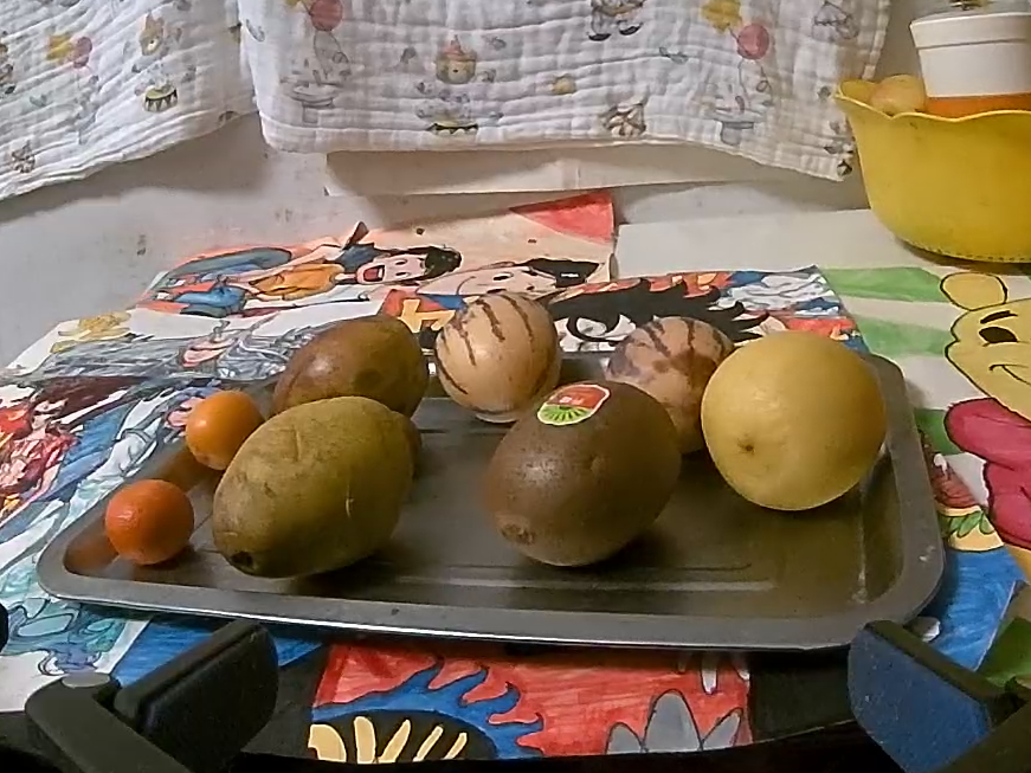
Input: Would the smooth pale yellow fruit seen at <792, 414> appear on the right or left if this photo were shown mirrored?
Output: left
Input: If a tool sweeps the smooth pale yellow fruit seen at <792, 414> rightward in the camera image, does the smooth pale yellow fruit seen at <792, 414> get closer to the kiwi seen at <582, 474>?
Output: no
